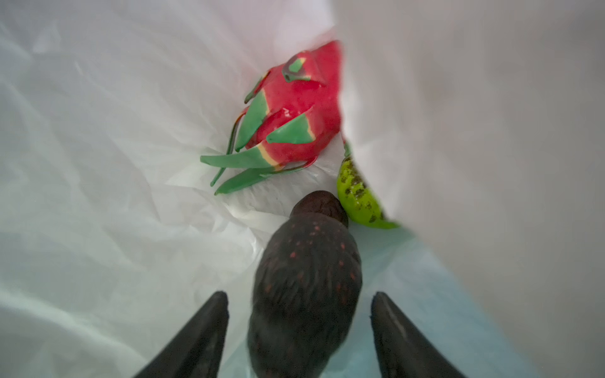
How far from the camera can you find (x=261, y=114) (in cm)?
18.6

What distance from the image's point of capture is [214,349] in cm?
8.2

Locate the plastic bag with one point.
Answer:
(98, 170)

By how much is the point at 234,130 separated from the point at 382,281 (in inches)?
8.36

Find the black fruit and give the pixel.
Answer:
(306,258)

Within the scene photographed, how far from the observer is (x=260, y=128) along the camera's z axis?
0.189 meters

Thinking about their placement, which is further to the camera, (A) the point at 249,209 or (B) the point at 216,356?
(A) the point at 249,209

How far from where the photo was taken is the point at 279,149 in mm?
195

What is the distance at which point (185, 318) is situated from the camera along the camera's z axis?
0.255 metres

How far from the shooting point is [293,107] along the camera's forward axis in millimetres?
178

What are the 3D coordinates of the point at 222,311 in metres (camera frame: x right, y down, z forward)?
(-0.033, 0.050, 0.089)

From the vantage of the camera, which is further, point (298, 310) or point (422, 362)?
point (298, 310)

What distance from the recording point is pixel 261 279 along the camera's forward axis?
9.0 centimetres

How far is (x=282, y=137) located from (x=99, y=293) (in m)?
0.323

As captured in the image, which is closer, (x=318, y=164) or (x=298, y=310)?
(x=298, y=310)

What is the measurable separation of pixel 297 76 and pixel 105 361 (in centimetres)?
38.7

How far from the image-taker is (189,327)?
71 mm

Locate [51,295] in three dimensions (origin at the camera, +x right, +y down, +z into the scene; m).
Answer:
(-0.330, 0.139, 0.280)

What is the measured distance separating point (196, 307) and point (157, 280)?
65 mm
